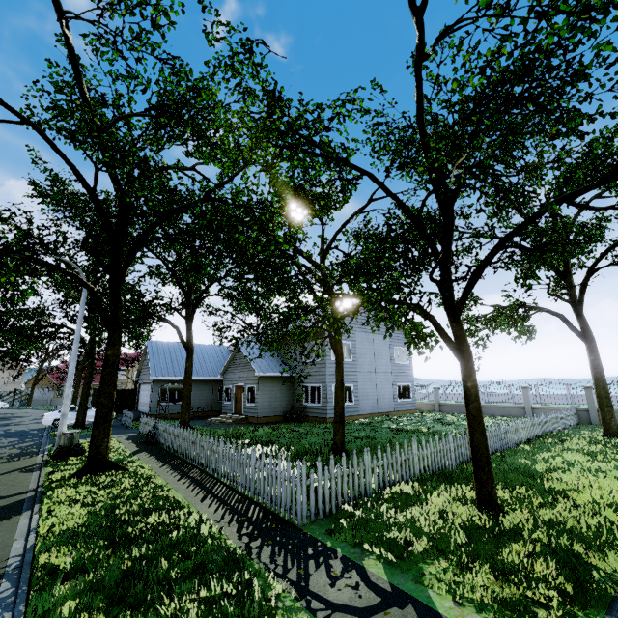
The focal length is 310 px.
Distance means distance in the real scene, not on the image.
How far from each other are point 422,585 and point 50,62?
697 inches

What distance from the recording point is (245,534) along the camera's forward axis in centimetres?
580

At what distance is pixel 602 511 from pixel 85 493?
474 inches

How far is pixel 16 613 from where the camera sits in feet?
12.8

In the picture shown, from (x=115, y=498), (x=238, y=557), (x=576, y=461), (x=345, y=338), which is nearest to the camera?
(x=238, y=557)

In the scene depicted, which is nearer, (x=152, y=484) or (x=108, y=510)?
(x=108, y=510)

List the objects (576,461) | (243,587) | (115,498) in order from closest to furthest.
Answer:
1. (243,587)
2. (115,498)
3. (576,461)

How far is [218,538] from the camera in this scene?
5430mm

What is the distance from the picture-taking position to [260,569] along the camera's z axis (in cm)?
465

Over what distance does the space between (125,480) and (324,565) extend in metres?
7.23

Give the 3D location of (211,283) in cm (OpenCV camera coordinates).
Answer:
(-556, -147, 1770)

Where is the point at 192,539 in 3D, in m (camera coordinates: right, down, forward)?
(-2.04, 4.04, 5.43)

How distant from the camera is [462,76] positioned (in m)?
7.32

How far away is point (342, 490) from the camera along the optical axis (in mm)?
7535

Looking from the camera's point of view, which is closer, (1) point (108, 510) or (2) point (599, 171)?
(1) point (108, 510)

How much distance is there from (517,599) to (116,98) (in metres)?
17.1

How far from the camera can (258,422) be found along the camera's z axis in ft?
69.1

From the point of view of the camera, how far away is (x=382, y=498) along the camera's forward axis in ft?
23.3

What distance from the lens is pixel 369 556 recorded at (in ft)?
16.5

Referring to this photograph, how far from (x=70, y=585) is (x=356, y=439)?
1160cm

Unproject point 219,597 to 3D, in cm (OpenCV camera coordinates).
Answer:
(-116, 373, 400)

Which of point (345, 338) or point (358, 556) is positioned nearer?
point (358, 556)

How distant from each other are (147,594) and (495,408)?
81.2ft
